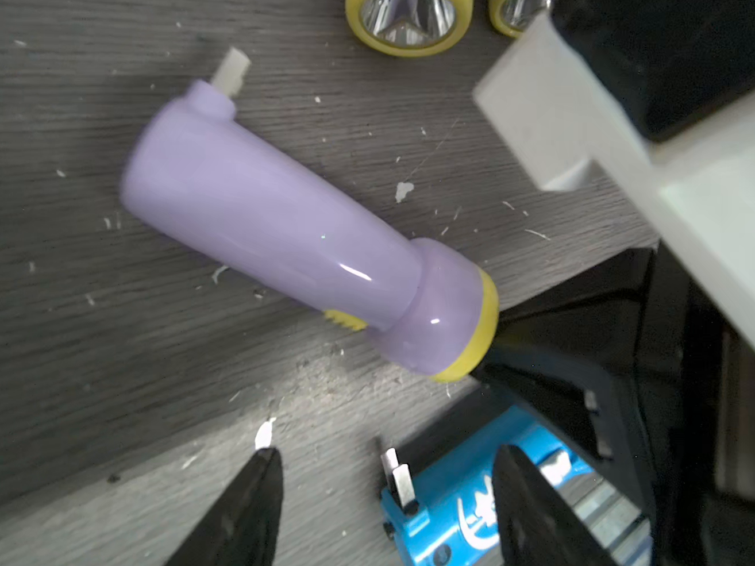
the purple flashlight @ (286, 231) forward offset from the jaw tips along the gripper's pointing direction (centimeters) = 3.5
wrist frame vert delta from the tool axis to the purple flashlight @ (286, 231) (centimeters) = up by 4.5
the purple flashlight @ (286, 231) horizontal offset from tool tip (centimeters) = left by 2.6
